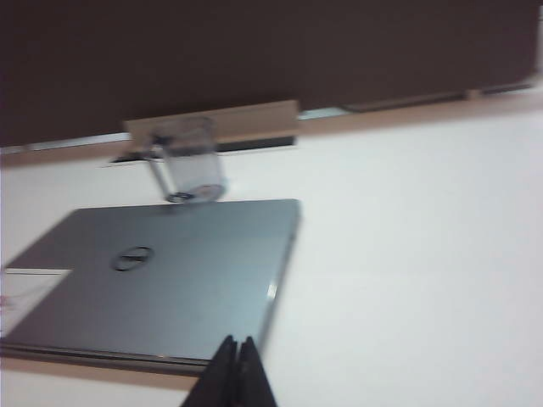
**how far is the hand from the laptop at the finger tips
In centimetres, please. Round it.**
29 cm.

